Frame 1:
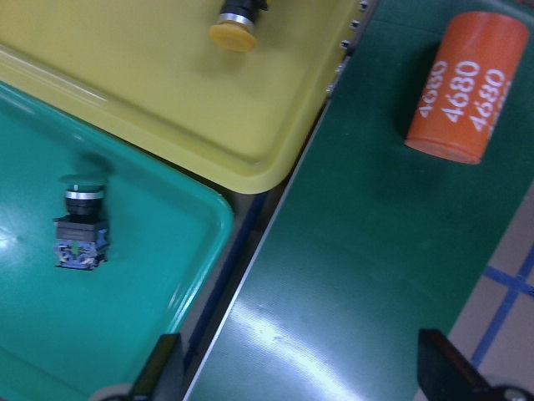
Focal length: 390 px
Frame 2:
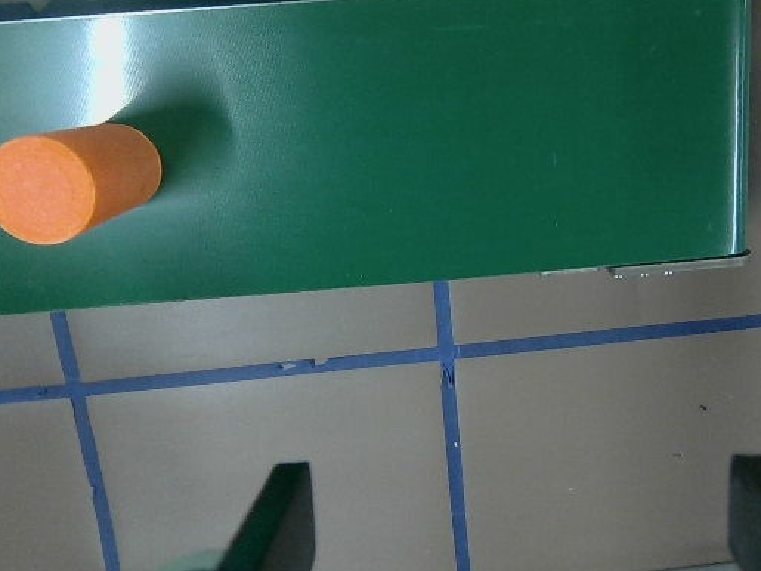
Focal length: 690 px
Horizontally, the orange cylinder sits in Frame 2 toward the left.
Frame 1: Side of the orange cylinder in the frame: right.
